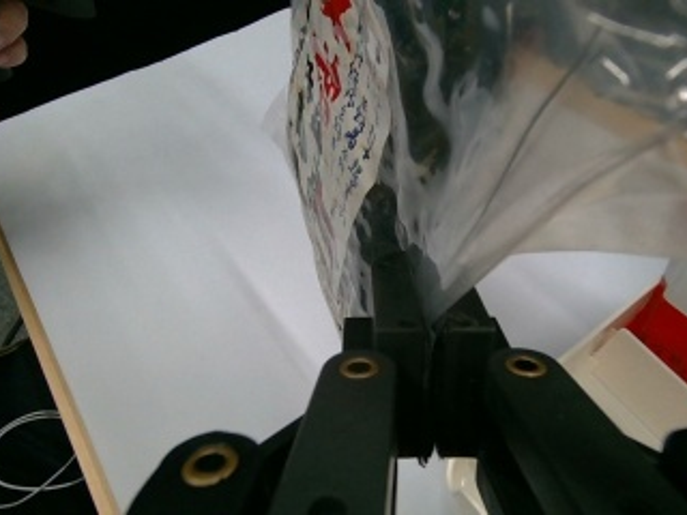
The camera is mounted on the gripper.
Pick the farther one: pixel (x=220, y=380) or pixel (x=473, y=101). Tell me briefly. Pixel (x=220, y=380), by depth.
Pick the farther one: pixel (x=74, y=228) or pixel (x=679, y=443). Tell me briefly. Pixel (x=74, y=228), by depth.
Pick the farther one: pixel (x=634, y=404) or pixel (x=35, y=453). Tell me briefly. Pixel (x=35, y=453), by depth.
